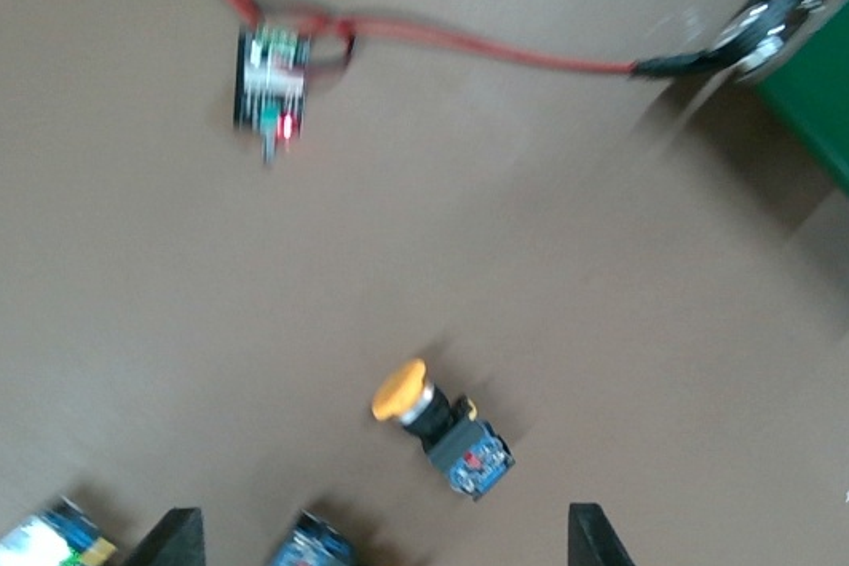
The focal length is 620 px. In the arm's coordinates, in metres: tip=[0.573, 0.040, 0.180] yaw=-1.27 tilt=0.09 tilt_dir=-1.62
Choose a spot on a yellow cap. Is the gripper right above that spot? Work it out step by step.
Yellow cap: pixel (398, 397)
Spot straight below the gripper: (385, 355)
Error right in the picture: about 0.006 m
Error up in the picture: about -0.015 m
Picture right, in the arm's axes = (cos(yaw), sin(yaw)) = (cos(-1.27), sin(-1.27)) = (0.296, -0.955)
Picture up, in the arm's axes = (-sin(yaw), cos(yaw)) = (0.955, 0.296)
Move = error right * picture right + error up * picture up = 0.006 * (0.296, -0.955) + (-0.015) * (0.955, 0.296) = (-0.013, -0.010) m
New position = tip + move = (0.573, 0.040) + (-0.013, -0.010) = (0.560, 0.030) m
Length of the move = sqrt((-0.013)^2 + (-0.010)^2) = 0.016 m
Lined up (within 0.02 m)? 0.016 < 0.02, so yes
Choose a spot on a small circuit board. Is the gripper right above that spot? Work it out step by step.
Small circuit board: pixel (273, 55)
Spot straight below the gripper: (385, 355)
Error right in the picture: about -0.054 m
Error up in the picture: about 0.164 m
Picture right, in the arm's axes = (cos(yaw), sin(yaw)) = (cos(-1.27), sin(-1.27)) = (0.296, -0.955)
Picture up, in the arm's axes = (-sin(yaw), cos(yaw)) = (0.955, 0.296)
Move = error right * picture right + error up * picture up = -0.054 * (0.296, -0.955) + 0.164 * (0.955, 0.296) = (0.141, 0.100) m
New position = tip + move = (0.573, 0.040) + (0.141, 0.100) = (0.714, 0.140) m
Length of the move = sqrt(0.141^2 + 0.100^2) = 0.173 m
Lined up (within 0.02 m)? 0.173 >= 0.02, so no
